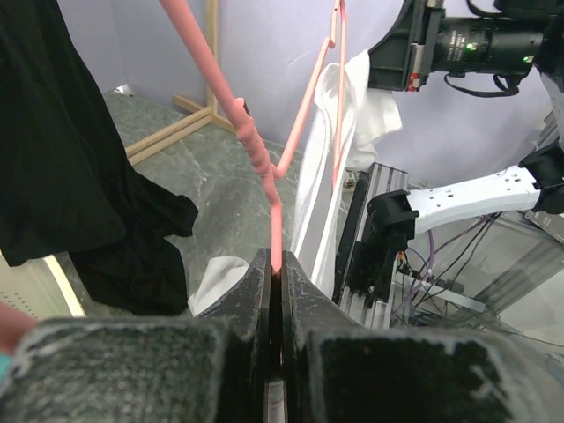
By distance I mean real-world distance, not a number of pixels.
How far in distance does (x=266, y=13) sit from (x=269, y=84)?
152mm

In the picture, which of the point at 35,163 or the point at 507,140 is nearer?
the point at 35,163

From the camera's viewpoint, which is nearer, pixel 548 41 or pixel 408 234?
pixel 548 41

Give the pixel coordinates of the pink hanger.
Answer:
(263, 167)

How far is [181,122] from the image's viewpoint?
80.8cm

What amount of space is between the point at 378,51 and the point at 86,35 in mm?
729

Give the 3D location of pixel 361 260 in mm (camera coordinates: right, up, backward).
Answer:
(154, -89, -660)

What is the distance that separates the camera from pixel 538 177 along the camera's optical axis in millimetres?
533

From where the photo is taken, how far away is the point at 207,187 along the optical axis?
0.741m

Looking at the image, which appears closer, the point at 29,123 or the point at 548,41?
the point at 29,123

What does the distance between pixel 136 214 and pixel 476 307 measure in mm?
1063

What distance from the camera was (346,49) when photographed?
70.7 cm

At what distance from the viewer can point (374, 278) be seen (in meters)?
0.625

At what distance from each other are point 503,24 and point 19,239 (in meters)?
0.552

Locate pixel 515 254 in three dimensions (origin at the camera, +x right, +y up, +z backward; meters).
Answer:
(0.644, -0.110, -0.935)

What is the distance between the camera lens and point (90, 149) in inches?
15.07

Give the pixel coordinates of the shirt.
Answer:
[322, 176]

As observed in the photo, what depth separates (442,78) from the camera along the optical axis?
27.20 inches

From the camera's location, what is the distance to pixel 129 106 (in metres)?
0.895
